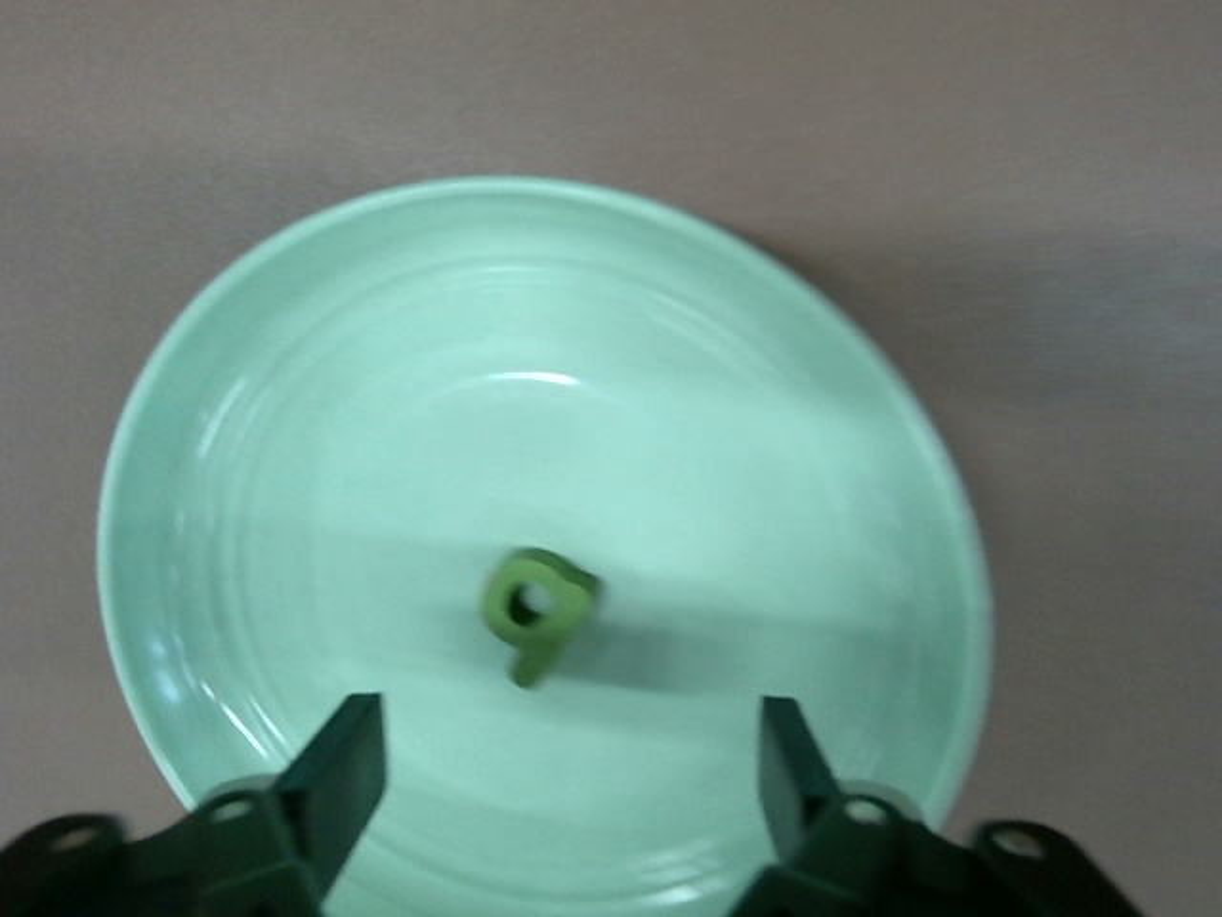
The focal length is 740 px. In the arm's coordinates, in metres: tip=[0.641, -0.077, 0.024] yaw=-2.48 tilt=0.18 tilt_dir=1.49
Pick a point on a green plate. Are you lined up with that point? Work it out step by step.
Green plate: at (447, 377)
Going straight down, the gripper lands at: (589, 688)
Offset right in the image ~ -0.031 m
Offset up in the image ~ 0.080 m
Image right, in the arm's axes = (cos(yaw), sin(yaw)) = (cos(-2.48), sin(-2.48)) = (-0.789, -0.614)
Image up, in the arm's axes = (-sin(yaw), cos(yaw)) = (0.614, -0.789)
Move = offset right * image right + offset up * image up = -0.031 * (-0.789, -0.614) + 0.080 * (0.614, -0.789) = (0.074, -0.044) m
Target = tip + move = (0.641, -0.077) + (0.074, -0.044) = (0.715, -0.121) m
Distance to move = sqrt(0.074**2 + (-0.044)**2) = 0.086 m
Lined up (within 0.02 m)? 0.086 >= 0.02, so no
